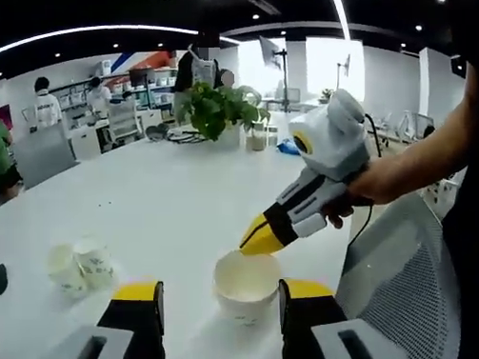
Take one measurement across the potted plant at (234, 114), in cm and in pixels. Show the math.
True size ≈ 37.6 cm
Edges: (183, 110), (268, 118)
Size in the image = √((268 − 183)² + (118 − 110)²) = 85 px
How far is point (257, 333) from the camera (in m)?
0.217
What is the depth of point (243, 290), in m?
0.186
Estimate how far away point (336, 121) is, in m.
0.155
